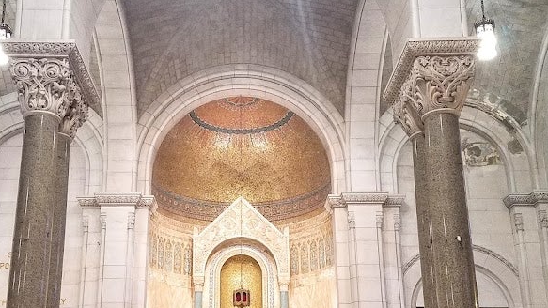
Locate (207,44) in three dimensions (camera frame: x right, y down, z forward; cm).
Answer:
(-142, -232, 1567)

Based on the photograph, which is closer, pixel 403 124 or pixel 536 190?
pixel 403 124

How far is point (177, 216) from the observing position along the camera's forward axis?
18080 mm

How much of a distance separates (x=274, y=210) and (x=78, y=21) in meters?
10.2

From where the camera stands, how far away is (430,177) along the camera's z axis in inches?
351

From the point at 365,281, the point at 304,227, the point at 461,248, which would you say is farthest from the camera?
the point at 304,227

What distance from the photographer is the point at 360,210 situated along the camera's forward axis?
15.0 meters

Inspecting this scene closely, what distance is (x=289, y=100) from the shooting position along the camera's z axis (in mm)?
16211

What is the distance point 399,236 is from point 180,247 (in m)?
5.64

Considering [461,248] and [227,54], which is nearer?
[461,248]

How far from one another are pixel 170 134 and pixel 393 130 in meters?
5.67

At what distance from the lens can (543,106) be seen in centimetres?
1552

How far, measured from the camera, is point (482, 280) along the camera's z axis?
14911 mm

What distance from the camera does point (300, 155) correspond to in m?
18.9

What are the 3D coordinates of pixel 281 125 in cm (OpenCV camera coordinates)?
(19, -74, 1908)

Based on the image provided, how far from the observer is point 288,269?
1788 cm

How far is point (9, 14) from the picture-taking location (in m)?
14.3

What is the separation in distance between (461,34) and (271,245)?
9917mm

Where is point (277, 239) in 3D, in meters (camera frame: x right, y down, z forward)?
(0.09, 2.14, 18.16)

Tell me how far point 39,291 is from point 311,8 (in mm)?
8826

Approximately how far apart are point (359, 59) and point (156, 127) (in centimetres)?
452

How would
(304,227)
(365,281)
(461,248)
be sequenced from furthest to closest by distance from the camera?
1. (304,227)
2. (365,281)
3. (461,248)

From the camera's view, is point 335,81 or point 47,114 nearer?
point 47,114
